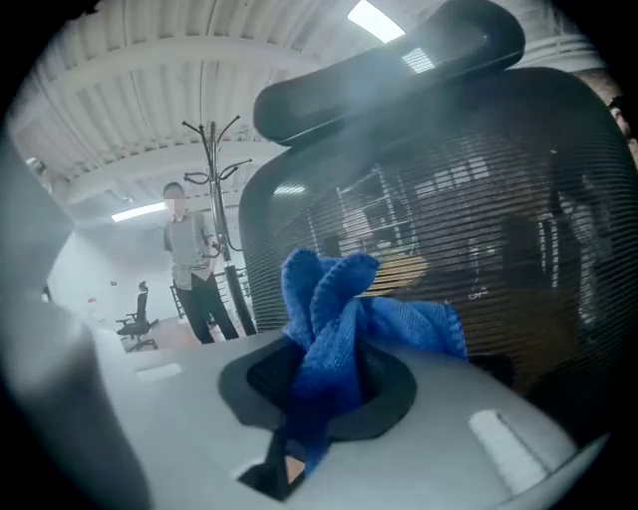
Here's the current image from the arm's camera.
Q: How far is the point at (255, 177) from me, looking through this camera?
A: Its depth is about 215 millimeters.
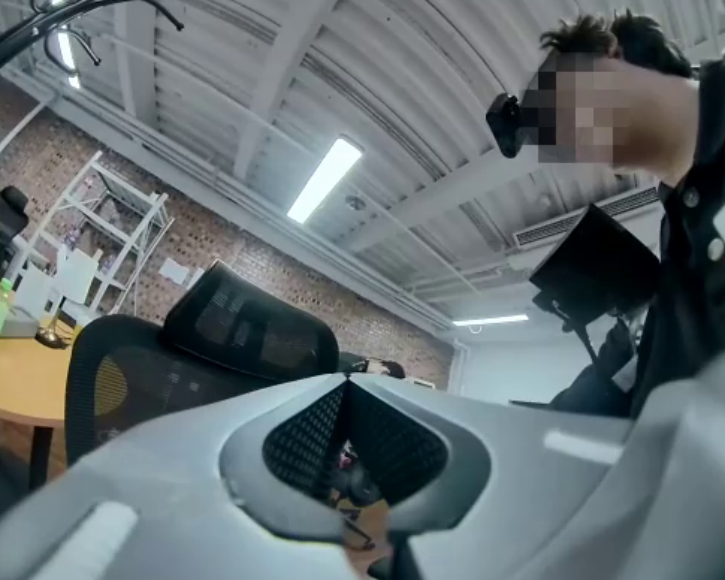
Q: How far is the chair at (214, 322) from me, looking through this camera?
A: Its depth is about 304 millimeters.
